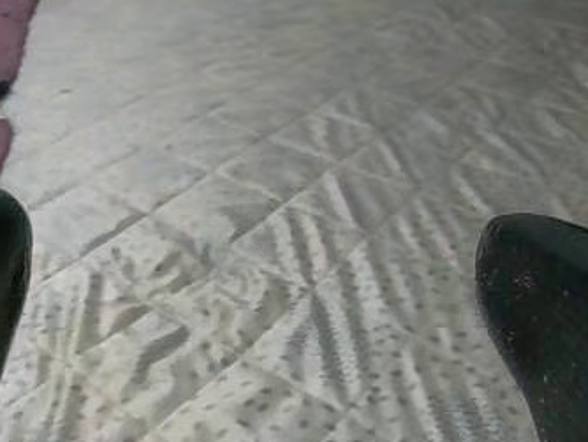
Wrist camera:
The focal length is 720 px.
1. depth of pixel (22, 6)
1121 mm
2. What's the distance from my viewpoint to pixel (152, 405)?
526 mm
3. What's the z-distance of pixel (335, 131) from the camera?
853 mm
